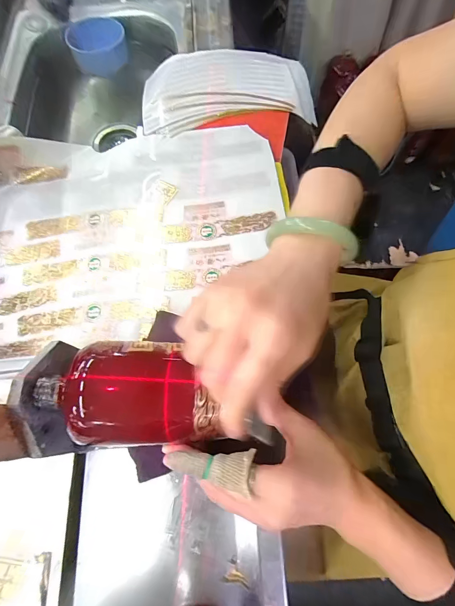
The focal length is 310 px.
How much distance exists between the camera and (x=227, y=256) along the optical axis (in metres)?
0.402

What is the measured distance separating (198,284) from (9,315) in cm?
24.1

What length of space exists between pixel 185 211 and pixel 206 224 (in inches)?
1.42

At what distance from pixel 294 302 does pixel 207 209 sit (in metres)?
0.270

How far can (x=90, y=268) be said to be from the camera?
409 millimetres

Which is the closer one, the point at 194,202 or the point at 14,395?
the point at 14,395

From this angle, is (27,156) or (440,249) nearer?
(440,249)

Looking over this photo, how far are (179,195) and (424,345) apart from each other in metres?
0.350

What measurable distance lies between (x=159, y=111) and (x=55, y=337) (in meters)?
0.382

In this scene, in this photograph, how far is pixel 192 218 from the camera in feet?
1.387

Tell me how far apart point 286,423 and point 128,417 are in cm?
13.0

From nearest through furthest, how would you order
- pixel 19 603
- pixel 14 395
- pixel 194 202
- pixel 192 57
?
pixel 14 395, pixel 19 603, pixel 194 202, pixel 192 57

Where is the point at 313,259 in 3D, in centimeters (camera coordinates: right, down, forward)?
(6.4, -3.3, 23.4)

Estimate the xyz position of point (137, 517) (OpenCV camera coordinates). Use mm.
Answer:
(-128, 304, 443)

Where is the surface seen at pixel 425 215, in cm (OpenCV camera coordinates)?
(54.7, -24.1, 86.6)

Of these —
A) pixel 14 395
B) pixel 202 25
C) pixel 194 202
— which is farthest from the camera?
pixel 202 25

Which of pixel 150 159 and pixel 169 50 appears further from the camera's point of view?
pixel 169 50

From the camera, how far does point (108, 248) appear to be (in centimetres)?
41.7

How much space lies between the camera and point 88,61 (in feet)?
1.998

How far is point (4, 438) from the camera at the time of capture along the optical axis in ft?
0.756

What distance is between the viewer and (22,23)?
0.608m

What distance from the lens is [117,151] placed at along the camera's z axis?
18.82 inches

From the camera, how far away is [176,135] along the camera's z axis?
484mm
